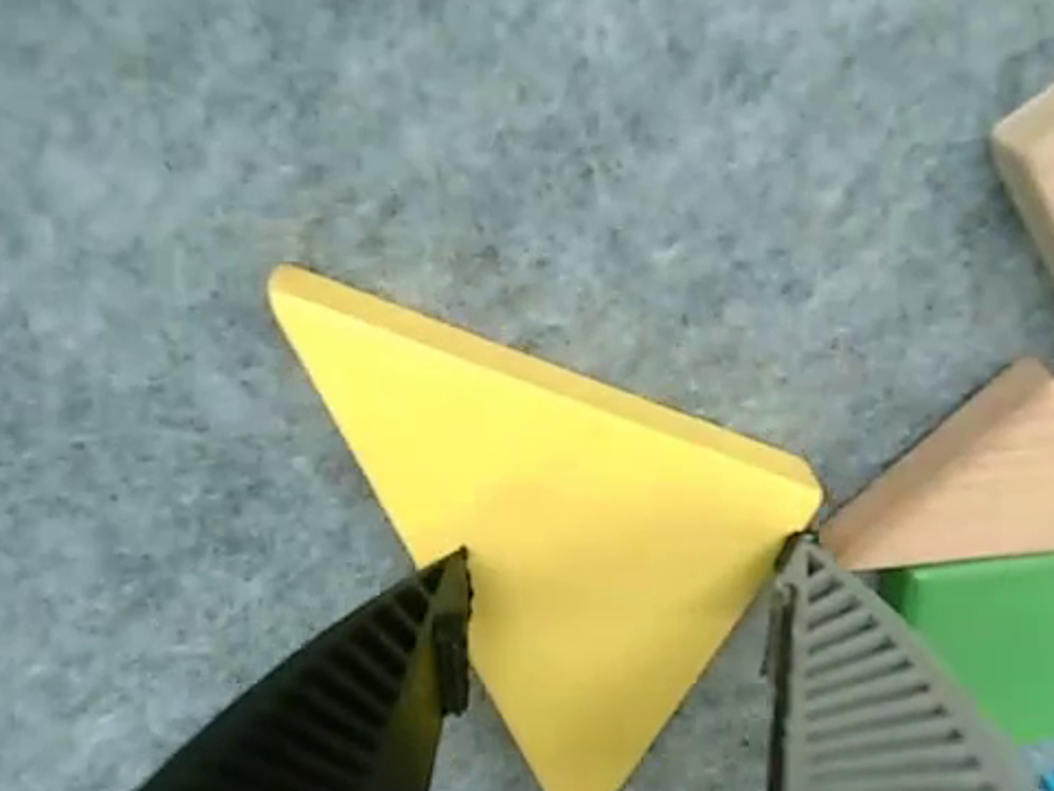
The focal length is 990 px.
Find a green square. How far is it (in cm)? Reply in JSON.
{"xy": [1039, 633], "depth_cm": 13.2}
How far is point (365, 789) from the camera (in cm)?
9.0
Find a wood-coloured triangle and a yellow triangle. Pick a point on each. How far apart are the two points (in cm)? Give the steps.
Wood-coloured triangle: at (1019, 475), depth ≈ 11.7 cm
Yellow triangle: at (620, 524), depth ≈ 12.1 cm
Difference in the image plane ≈ 4.7 cm
Depth difference = 12.1 − 11.7 = 0.4 cm
Distance = √(difference in the image plane² + depth difference²) = √(4.7² + 0.4²) = 4.7 cm
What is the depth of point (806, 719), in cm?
9.1
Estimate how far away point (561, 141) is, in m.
0.101
